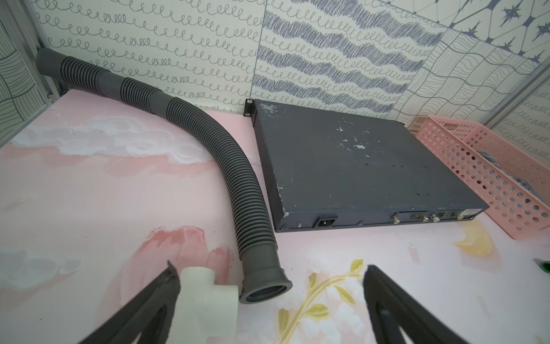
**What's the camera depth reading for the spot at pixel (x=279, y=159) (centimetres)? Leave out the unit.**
32.2

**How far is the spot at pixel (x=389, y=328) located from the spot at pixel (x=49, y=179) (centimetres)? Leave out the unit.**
38.3

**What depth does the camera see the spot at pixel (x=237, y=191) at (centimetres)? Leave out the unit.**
26.5

